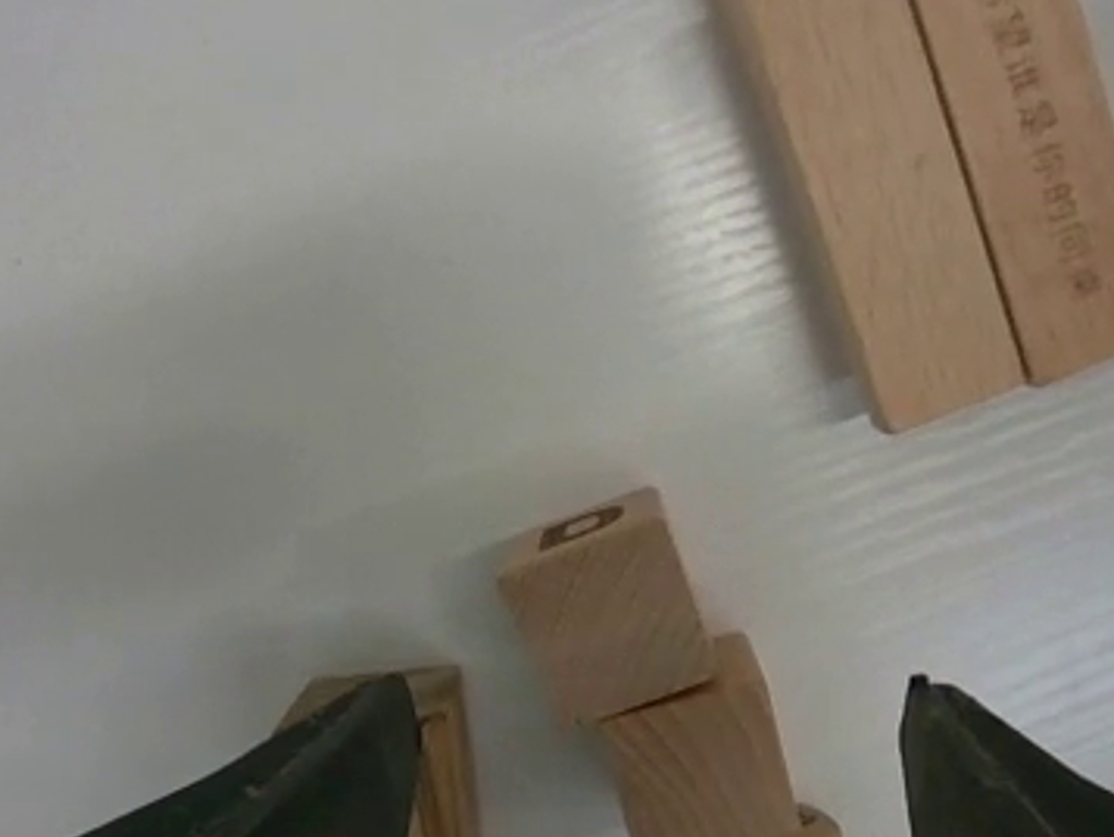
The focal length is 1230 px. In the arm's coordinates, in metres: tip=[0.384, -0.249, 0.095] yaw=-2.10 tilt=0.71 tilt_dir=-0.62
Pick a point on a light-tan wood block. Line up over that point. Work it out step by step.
Light-tan wood block: at (700, 757)
Going straight down, the gripper lands at: (638, 609)
Gap right in the image ≈ 0.010 m
Gap up in the image ≈ -0.027 m
Image right, in the arm's axes = (cos(yaw), sin(yaw)) = (cos(-2.10), sin(-2.10)) = (-0.505, -0.863)
Image up, in the arm's axes = (-sin(yaw), cos(yaw)) = (0.863, -0.505)
Move = gap right * image right + gap up * image up = 0.010 * (-0.505, -0.863) + (-0.027) * (0.863, -0.505) = (-0.028, 0.005) m
New position = tip + move = (0.384, -0.249) + (-0.028, 0.005) = (0.356, -0.244) m
Length of the move = sqrt((-0.028)^2 + 0.005^2) = 0.028 m
Lined up before moving (within 0.02 m)? 0.028 >= 0.02, so no
